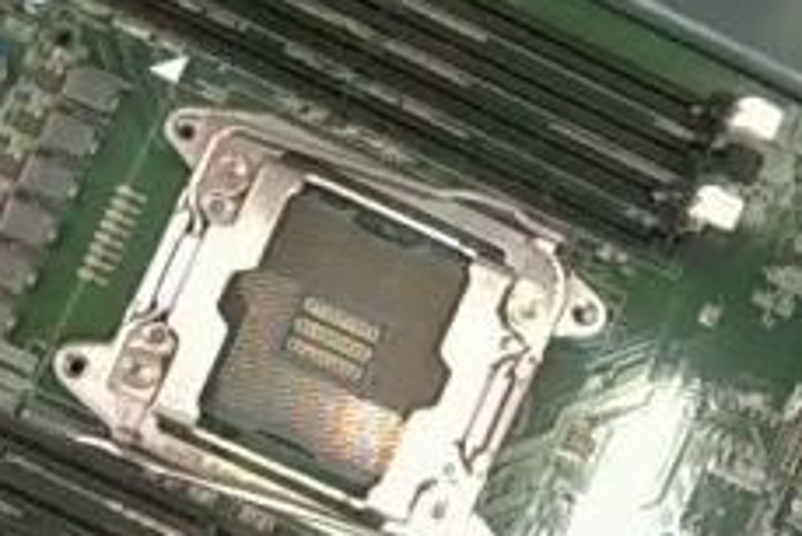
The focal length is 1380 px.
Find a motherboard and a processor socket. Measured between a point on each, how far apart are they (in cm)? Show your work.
Motherboard: at (239, 348), depth ~ 29.7 cm
Processor socket: at (341, 324), depth ~ 29.8 cm
Difference across the image ~ 2.2 cm
Depth difference = 29.8 - 29.7 = 0.1 cm
Straight-line distance = sqrt(difference across the image**2 + depth difference**2) = sqrt(2.2**2 + 0.1**2) = 2.2 cm
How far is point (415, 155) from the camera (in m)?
0.30
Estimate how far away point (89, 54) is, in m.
0.30
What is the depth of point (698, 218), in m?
0.29
